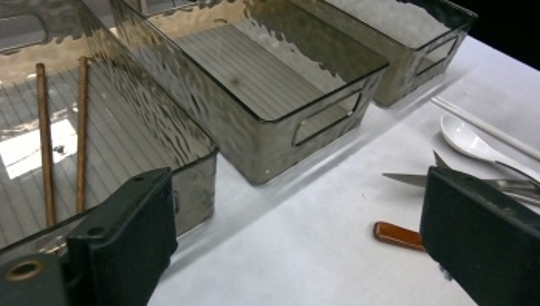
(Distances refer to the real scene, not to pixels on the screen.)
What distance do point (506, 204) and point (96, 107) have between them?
0.342m

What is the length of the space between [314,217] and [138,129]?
18.0 cm

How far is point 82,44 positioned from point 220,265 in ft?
0.934

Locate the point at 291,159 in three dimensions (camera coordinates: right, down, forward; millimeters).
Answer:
(19, 6, 294)

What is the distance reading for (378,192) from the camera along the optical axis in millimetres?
302

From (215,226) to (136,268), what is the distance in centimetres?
19.1

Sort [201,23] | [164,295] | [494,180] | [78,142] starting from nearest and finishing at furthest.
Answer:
1. [164,295]
2. [78,142]
3. [494,180]
4. [201,23]

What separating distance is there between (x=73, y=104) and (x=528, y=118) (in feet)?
1.686

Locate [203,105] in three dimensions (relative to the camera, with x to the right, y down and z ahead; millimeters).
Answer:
(-58, -41, 295)

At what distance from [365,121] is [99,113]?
0.271m

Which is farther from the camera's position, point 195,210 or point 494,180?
point 494,180

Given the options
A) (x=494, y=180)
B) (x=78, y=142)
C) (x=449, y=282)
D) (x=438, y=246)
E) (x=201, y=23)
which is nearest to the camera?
(x=438, y=246)

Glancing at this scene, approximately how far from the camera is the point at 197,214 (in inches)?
9.58

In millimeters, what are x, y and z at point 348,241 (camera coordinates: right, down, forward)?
(63, 71, 264)

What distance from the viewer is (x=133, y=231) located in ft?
0.231

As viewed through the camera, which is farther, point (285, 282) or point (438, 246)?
point (285, 282)

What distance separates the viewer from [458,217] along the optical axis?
80mm

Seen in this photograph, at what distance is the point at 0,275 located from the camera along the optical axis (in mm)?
58

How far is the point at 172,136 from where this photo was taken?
27.1 cm

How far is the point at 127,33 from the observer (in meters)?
0.359

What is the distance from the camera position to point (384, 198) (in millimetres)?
298

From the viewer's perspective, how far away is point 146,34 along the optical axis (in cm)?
32.3

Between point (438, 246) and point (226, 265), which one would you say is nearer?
point (438, 246)
